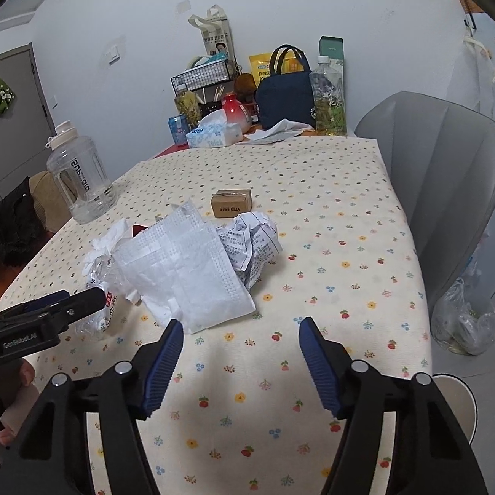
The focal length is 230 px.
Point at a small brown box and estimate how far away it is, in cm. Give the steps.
Pixel: (228, 203)
Endpoints: (211, 204), (251, 203)
Span in the image = √((251 − 211)² + (204 − 203)²) = 40 px
True span ≈ 5.2 cm
Depth = focal length × true span ÷ span in the image = 230 × 5.2 ÷ 40 = 29.9 cm
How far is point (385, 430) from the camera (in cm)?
9.7
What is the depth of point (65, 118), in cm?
108.0
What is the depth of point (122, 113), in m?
1.011
